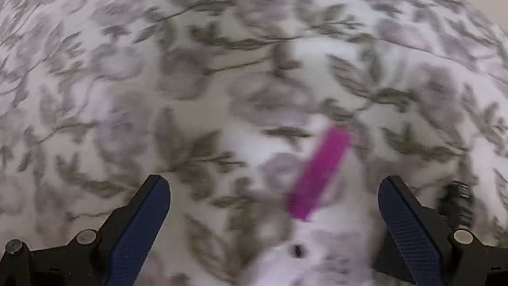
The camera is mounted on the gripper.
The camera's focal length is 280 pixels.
Question: So how far away from us is the black toy car in this picture in mm? Return JSON.
Answer: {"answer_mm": 186}

Question: So how far away from us is the purple bar in this picture in mm? Return JSON.
Answer: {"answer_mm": 207}

Question: Any idea how wide the purple bar is in mm? Return JSON.
Answer: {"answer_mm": 23}

